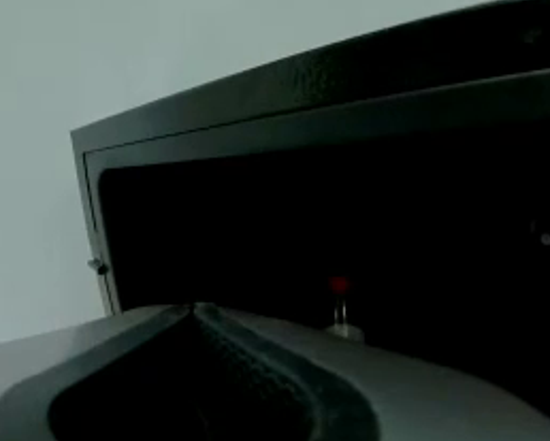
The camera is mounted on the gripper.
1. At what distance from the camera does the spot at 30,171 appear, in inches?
22.9 in
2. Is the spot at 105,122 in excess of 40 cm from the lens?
Nope
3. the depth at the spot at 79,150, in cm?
20.3 cm
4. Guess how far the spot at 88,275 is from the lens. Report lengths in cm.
71.3 cm
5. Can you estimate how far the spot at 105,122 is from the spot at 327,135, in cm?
14.4 cm
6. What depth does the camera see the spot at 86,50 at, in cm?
62.3 cm
